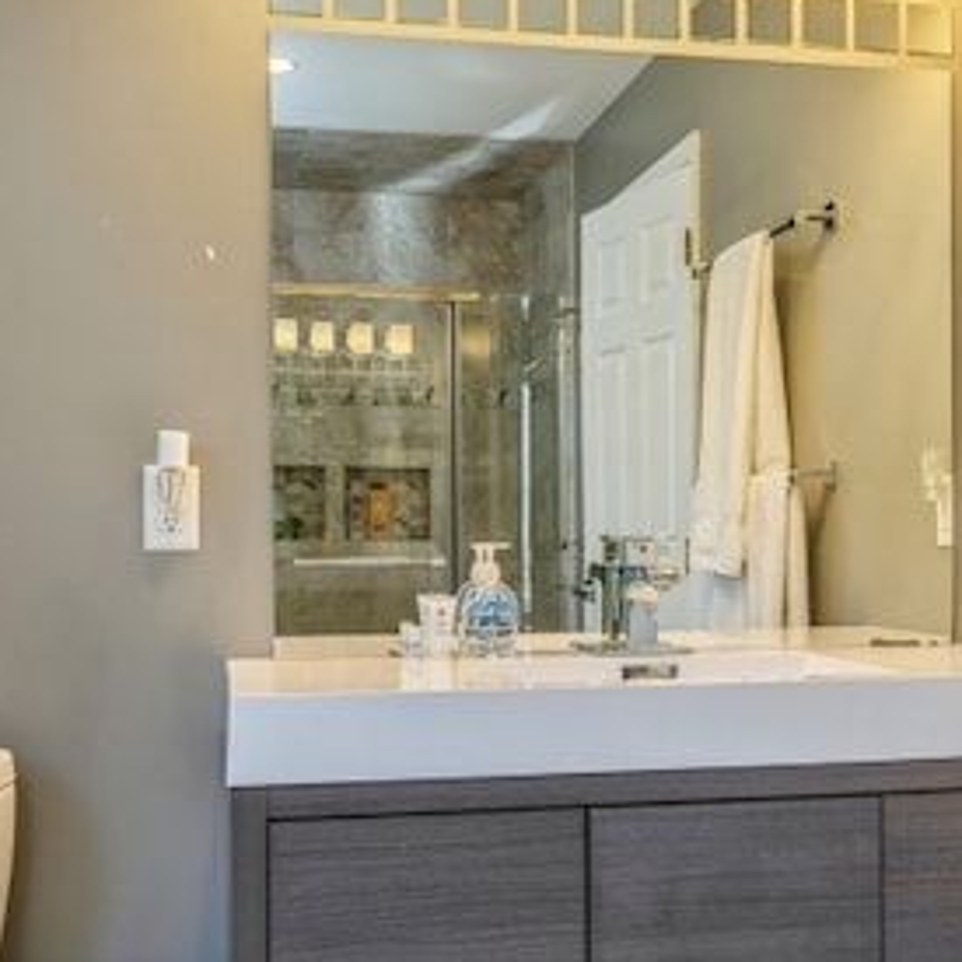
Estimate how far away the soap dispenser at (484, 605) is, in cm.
202.5
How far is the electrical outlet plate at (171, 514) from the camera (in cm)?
193.8
